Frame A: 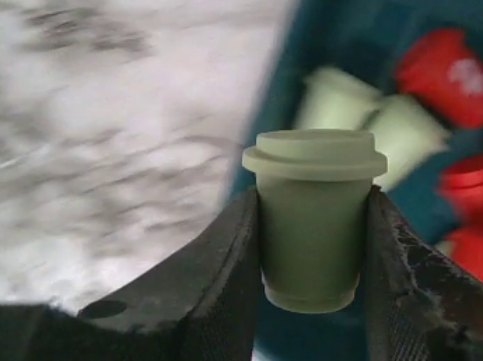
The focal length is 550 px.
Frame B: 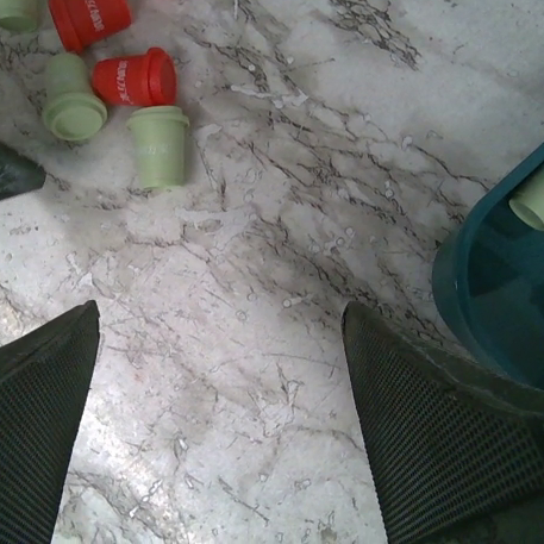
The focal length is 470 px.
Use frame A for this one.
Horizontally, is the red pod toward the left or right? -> right
